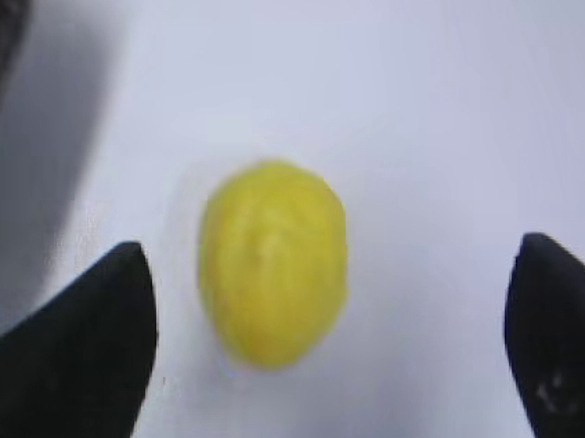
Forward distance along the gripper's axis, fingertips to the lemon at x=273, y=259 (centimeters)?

10.2cm.

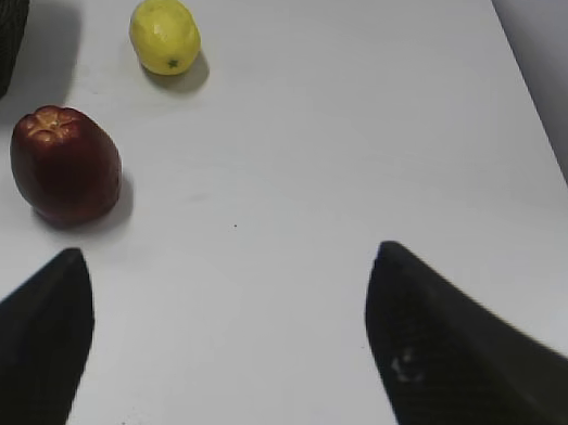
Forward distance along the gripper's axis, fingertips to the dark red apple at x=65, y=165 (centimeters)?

21.7cm.

